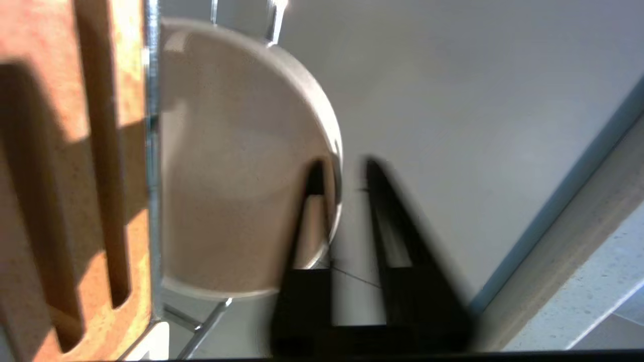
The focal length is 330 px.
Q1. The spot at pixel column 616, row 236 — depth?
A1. about 22.1cm

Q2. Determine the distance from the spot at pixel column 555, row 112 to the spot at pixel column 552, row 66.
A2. about 3.0cm

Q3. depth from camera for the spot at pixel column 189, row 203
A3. about 16.9cm

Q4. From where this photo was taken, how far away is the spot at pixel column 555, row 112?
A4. about 21.4cm

